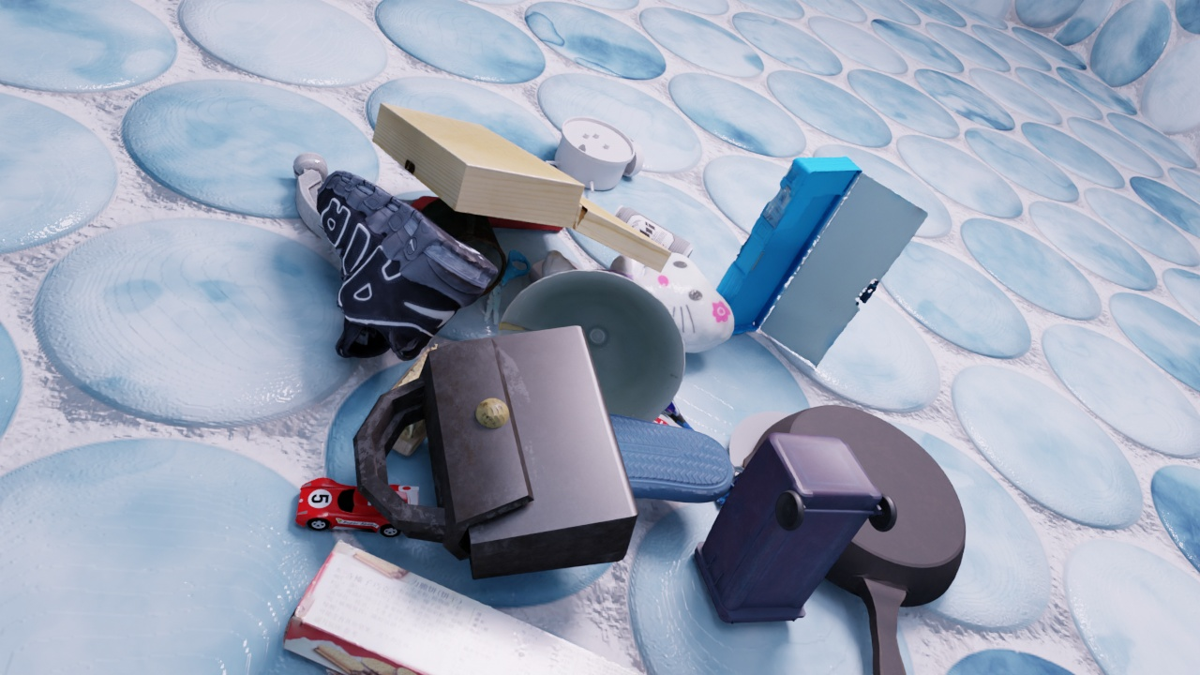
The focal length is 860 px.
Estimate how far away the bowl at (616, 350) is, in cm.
81.7
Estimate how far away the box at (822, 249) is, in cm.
97.7
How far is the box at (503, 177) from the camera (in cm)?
90.1
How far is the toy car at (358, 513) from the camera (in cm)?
67.5
